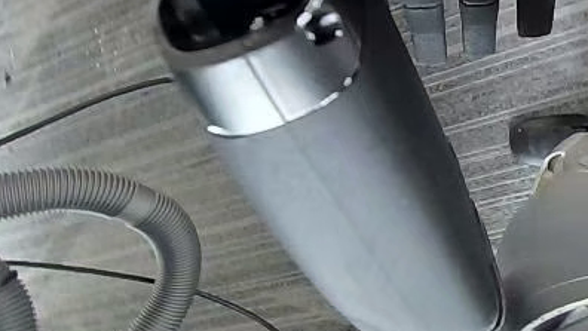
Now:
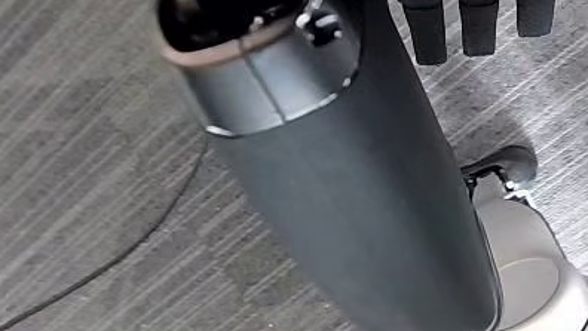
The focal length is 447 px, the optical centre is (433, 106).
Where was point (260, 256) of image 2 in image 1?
hidden
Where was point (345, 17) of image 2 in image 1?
on the gripper
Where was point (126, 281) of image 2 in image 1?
hidden
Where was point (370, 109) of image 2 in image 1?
on the gripper
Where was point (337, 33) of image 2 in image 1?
on the gripper
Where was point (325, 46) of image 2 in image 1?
on the gripper
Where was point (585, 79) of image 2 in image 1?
out of view
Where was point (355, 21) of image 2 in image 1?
on the gripper
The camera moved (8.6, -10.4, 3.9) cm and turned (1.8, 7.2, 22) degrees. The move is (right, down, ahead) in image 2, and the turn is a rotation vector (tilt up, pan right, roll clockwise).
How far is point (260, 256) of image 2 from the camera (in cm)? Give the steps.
Match in image 1: hidden, so can't triangulate
Depth by eye ≈ 61.3 cm
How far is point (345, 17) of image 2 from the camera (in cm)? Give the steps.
Match in image 1: it moves with the camera, so can't triangulate
Depth by eye ≈ 6.2 cm
